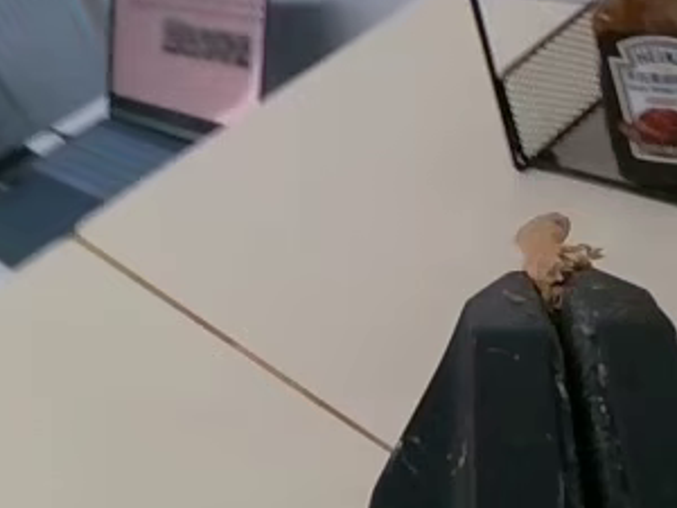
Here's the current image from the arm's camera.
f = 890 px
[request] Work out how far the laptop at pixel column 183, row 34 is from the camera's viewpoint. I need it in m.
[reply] about 1.085 m
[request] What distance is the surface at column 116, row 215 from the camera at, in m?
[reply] about 0.676 m
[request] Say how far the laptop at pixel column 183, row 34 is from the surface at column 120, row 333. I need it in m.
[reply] about 0.620 m
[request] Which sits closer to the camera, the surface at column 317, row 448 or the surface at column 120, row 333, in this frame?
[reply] the surface at column 317, row 448
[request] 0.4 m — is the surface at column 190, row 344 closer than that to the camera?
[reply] no
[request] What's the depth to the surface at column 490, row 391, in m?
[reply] about 0.070 m
